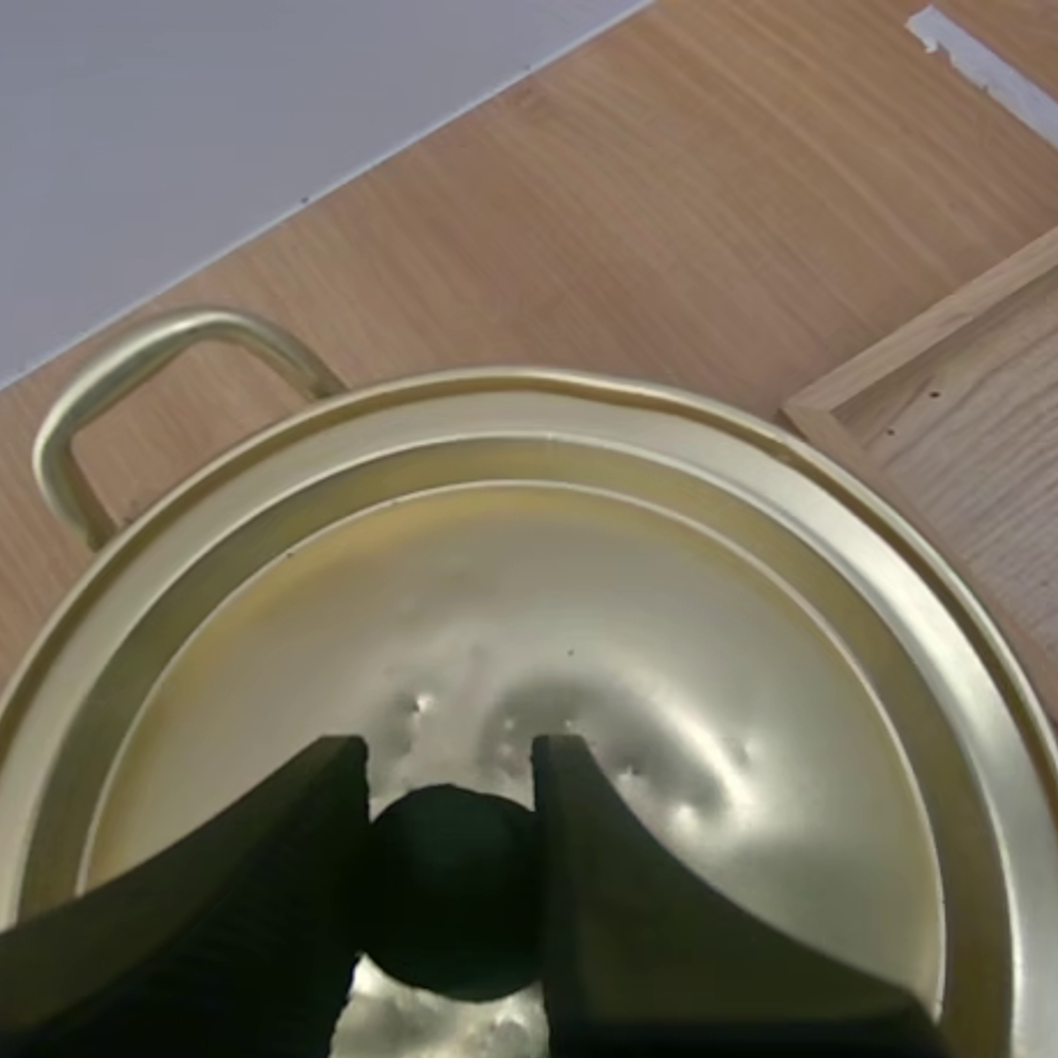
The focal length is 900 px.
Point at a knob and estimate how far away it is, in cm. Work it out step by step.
Location: (455, 886)
Edges: (449, 784), (449, 996)
Apparent size = 996 - 784 = 212 px
Physical size ≈ 2.6 cm
Depth = focal length * physical size / apparent size = 900 * 2.6 / 212 = 11.0 cm
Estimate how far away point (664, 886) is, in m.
0.078
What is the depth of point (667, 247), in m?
0.254
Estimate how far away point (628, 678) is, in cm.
14.0
